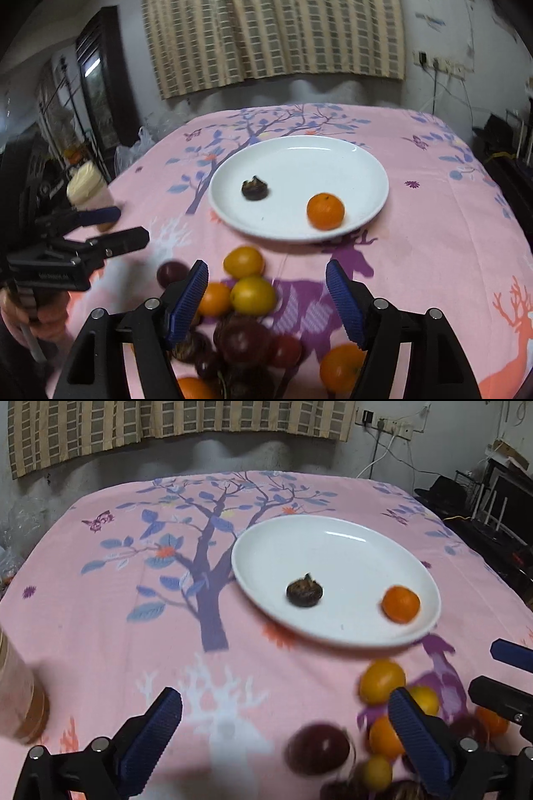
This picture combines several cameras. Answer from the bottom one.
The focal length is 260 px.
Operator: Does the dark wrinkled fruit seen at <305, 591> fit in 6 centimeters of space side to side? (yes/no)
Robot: Yes.
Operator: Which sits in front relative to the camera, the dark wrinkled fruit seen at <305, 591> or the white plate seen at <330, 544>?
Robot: dark wrinkled fruit
